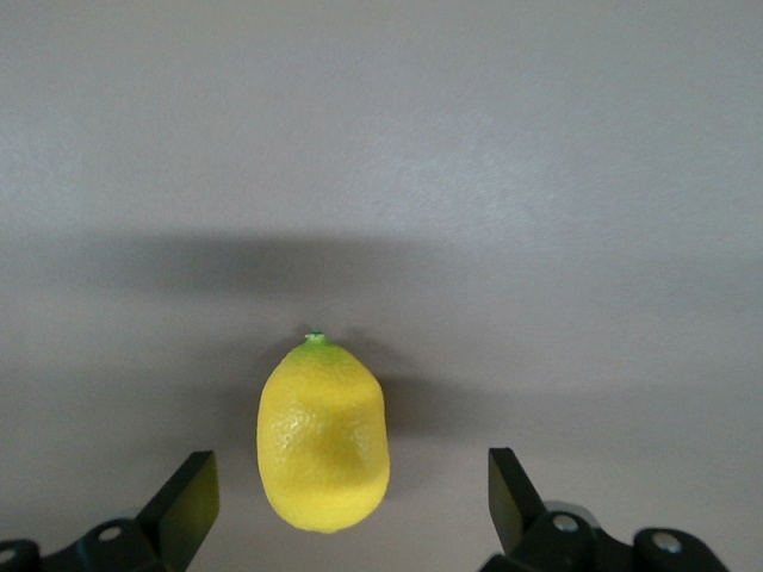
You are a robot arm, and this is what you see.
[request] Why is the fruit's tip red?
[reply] The fruit's tip isn't red; it's green.
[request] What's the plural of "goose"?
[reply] It's "geese".
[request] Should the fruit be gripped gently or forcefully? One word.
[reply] Gently
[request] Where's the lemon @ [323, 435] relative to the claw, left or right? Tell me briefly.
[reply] Going by the photo, left.
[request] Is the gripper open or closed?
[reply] The gripper is open, with its two jaws spread wide apart.
